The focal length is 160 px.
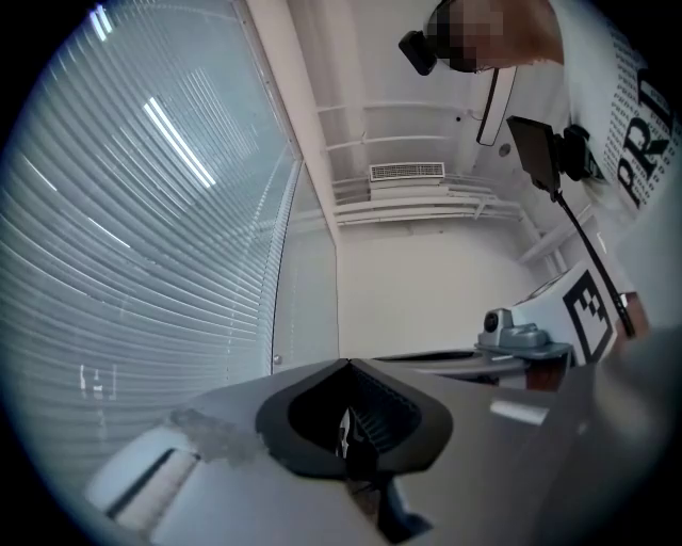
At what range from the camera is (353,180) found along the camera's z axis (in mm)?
1977

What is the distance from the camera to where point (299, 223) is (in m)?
0.90

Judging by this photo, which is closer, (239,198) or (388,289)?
(239,198)

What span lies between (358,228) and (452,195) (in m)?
1.41

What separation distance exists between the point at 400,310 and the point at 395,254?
77.0 cm

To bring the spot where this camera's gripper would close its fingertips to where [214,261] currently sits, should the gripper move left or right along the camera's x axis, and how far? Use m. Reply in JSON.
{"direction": "left", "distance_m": 0.316}

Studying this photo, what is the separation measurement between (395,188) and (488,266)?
6.043ft

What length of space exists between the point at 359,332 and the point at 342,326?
0.20 m

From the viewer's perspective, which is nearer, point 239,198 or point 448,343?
point 239,198

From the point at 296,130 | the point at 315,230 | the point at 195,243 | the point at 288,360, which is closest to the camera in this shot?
the point at 195,243

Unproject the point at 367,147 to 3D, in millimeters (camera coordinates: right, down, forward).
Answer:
(288, -1643, 1753)

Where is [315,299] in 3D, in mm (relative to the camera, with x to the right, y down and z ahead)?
(-199, 169, 1089)

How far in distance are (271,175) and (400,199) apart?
163.7 cm

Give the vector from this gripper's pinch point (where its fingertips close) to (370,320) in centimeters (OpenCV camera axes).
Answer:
(28.7, 47.9, 169.9)

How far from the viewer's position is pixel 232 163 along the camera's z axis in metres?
0.36

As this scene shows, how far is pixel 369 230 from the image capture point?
230.2cm

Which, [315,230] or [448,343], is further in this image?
[448,343]

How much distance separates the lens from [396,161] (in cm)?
191.3

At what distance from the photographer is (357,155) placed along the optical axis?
182.5 centimetres

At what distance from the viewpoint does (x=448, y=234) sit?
223.9 cm

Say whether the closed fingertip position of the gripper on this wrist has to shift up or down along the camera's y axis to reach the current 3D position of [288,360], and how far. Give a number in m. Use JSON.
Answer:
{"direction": "down", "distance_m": 0.305}

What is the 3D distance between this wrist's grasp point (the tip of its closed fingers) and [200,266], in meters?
0.37

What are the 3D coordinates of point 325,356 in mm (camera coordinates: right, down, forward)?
(-146, 624, 1138)

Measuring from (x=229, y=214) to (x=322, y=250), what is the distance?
1022mm

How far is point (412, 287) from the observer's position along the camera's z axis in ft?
6.36

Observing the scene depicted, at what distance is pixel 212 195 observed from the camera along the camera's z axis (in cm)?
30.6

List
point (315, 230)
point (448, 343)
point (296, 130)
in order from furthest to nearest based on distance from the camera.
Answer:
point (448, 343) > point (315, 230) > point (296, 130)
